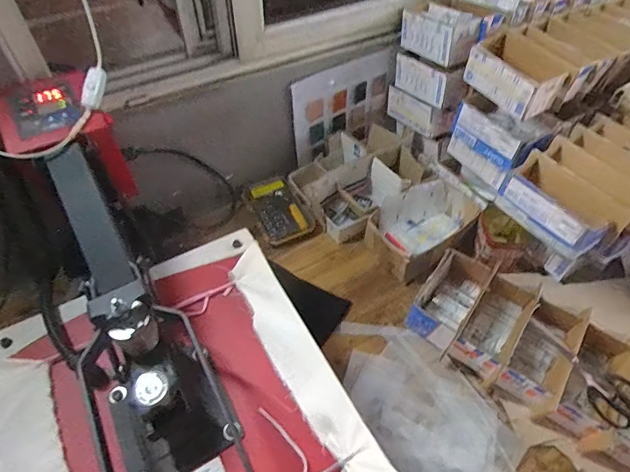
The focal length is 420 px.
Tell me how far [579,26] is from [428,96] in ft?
1.082

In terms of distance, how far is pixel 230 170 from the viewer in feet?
3.173

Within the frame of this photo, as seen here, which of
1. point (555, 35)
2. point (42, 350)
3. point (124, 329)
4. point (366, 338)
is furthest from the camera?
point (555, 35)

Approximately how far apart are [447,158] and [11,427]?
3.103 feet

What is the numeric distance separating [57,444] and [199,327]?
21.1cm

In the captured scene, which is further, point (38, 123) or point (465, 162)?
point (465, 162)

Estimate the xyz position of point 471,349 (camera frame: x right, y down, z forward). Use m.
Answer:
(0.259, 0.188, 0.692)

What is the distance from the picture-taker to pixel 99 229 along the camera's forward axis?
0.671 meters

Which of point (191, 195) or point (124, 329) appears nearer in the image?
point (124, 329)

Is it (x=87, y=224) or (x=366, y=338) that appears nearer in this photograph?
(x=87, y=224)

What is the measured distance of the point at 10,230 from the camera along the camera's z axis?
728mm

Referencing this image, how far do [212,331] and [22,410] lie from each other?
9.98 inches

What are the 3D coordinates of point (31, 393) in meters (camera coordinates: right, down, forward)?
(-0.373, 0.208, 0.549)

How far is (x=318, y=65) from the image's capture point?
909 mm

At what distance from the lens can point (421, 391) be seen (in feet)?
2.354

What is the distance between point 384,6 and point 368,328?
0.681m

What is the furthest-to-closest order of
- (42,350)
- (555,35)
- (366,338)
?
(555,35) → (366,338) → (42,350)

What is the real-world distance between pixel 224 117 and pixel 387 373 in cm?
59.6

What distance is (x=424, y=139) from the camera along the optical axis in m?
1.025

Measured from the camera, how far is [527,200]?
66.8 cm

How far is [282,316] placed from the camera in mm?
594

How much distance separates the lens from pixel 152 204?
870 millimetres

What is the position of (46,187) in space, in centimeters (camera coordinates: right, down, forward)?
(-42.6, -7.7, 66.2)
